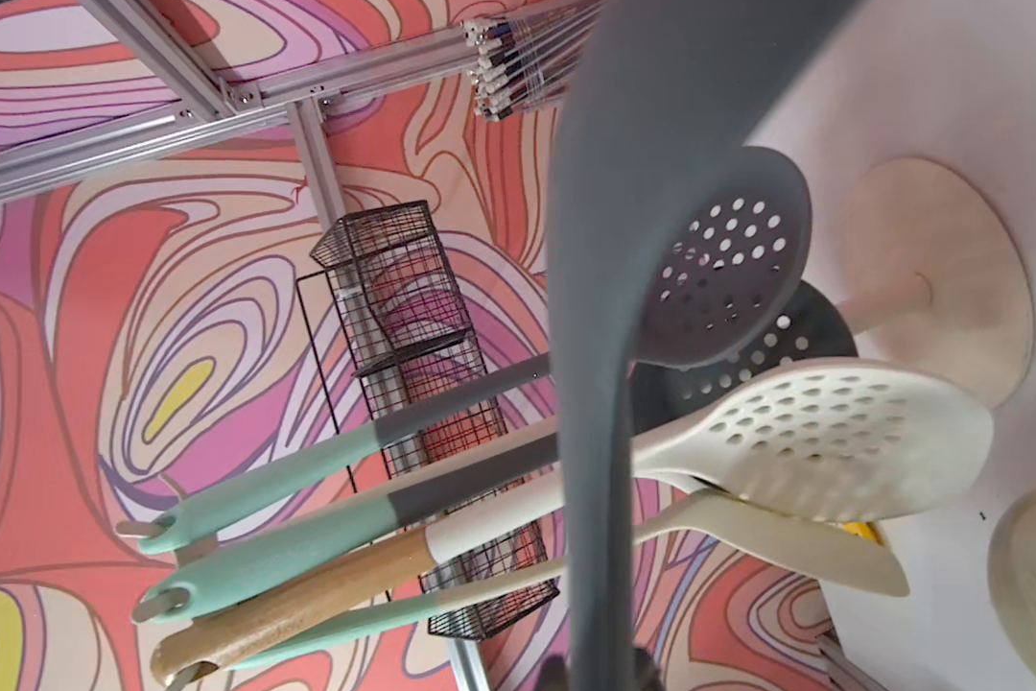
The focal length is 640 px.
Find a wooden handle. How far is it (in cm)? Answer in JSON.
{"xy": [250, 627], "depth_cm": 26.9}
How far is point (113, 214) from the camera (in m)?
0.698
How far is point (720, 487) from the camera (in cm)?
29.7
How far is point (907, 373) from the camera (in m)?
0.231
